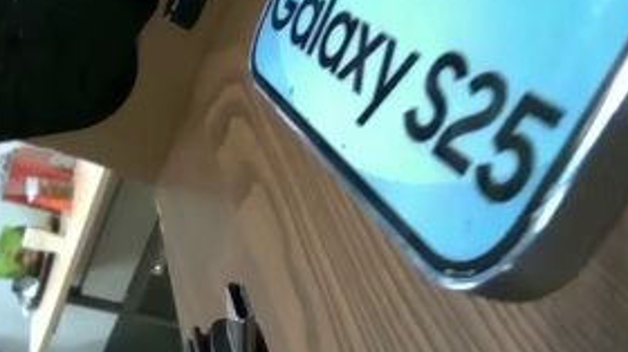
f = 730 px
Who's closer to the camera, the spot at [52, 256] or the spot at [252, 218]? The spot at [252, 218], it seems.
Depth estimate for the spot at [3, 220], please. 2.26 m from the camera.
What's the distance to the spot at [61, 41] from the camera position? Roughly 0.21 m from the viewpoint.
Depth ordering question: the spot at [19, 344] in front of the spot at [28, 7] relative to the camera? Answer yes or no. no
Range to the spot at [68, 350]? 2.39 m from the camera.
